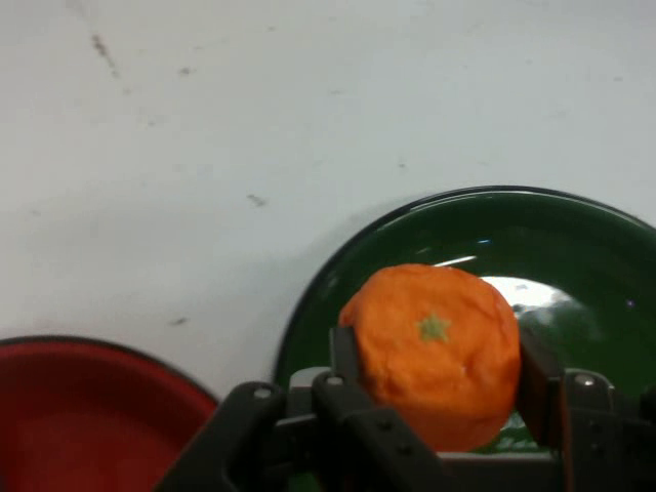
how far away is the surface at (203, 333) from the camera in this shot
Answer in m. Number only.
0.319

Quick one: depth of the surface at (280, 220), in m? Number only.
0.341

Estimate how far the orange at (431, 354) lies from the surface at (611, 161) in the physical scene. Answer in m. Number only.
0.244

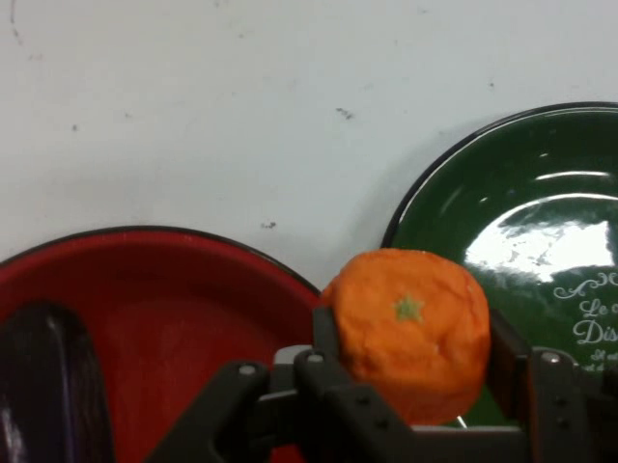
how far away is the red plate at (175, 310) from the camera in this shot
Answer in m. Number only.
0.287

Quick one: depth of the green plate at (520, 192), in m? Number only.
0.304

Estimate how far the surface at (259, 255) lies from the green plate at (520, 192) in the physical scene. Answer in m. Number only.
0.141

